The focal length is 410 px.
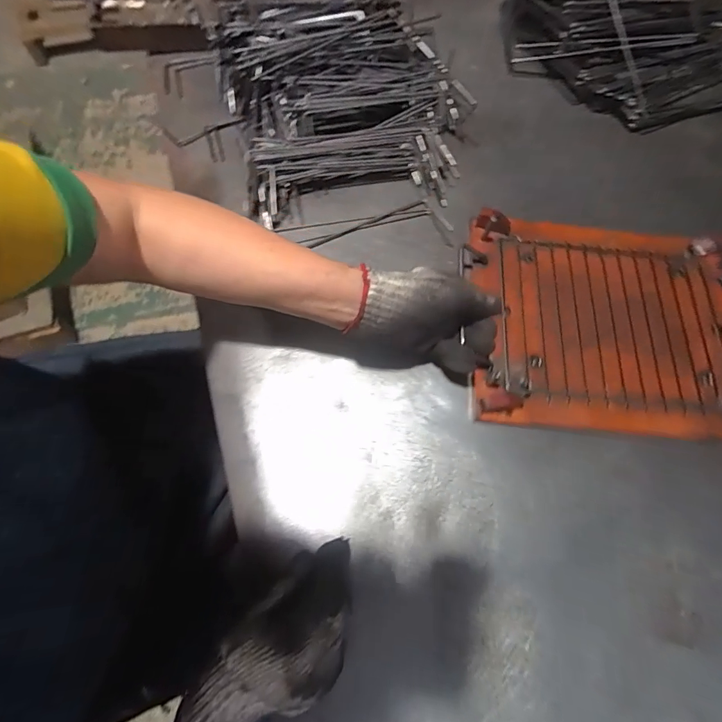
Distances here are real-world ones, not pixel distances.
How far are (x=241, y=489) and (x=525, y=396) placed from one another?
289 mm

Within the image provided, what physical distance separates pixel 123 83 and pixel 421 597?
6.303 feet

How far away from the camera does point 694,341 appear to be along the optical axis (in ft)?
1.447

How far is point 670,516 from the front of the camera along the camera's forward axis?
0.380 metres

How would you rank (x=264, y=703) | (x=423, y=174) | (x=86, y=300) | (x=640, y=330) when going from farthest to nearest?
(x=86, y=300) → (x=423, y=174) → (x=640, y=330) → (x=264, y=703)

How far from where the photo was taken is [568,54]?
565 mm

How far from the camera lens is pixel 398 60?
51.3 cm

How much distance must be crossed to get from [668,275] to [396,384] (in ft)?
1.146

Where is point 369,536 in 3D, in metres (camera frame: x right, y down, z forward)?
(0.010, 0.155, 0.378)

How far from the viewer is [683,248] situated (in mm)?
473

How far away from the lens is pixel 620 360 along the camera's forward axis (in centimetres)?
43.1

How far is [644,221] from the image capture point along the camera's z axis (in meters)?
0.516

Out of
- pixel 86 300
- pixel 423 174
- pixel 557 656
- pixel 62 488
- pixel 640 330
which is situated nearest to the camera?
pixel 62 488

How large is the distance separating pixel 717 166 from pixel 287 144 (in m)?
0.597

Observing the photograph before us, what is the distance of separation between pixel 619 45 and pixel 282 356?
64.7 centimetres

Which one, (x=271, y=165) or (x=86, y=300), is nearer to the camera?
(x=271, y=165)

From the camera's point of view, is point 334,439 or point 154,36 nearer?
point 334,439

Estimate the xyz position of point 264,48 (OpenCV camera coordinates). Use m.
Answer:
(-0.113, -0.374, 0.478)

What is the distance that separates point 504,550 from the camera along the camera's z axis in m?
0.375

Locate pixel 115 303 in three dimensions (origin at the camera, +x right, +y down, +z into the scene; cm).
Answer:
(-70.8, -17.3, 122.6)

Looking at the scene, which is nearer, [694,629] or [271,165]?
[694,629]

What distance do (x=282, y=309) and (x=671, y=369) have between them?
0.410 m

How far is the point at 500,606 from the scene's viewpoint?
14.19 inches
